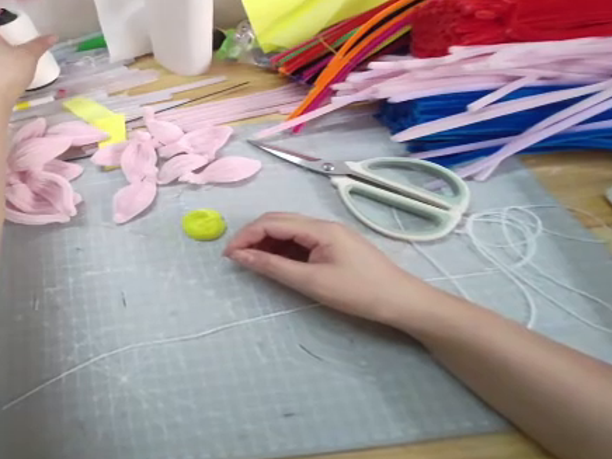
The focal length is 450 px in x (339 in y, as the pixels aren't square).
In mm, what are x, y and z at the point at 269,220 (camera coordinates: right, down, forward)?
(-24, -7, 320)

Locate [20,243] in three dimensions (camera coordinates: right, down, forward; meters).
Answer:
(-0.223, 0.026, 0.326)

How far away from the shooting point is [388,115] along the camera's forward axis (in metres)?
0.419

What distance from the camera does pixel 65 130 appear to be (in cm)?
35.5

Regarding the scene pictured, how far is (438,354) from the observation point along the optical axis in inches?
13.31

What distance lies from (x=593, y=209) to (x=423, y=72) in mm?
184

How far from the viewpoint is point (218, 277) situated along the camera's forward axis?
35.1 centimetres

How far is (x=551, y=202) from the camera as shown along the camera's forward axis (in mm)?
433

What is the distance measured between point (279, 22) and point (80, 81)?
21.1 cm

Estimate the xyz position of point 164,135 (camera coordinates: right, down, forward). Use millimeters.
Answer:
(-116, -104, 373)

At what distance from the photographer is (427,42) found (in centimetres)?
38.3

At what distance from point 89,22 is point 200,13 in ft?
0.493

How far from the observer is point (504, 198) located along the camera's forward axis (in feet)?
1.391

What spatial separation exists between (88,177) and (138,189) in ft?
0.175

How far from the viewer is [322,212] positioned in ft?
1.280

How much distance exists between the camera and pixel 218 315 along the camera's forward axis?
0.340m
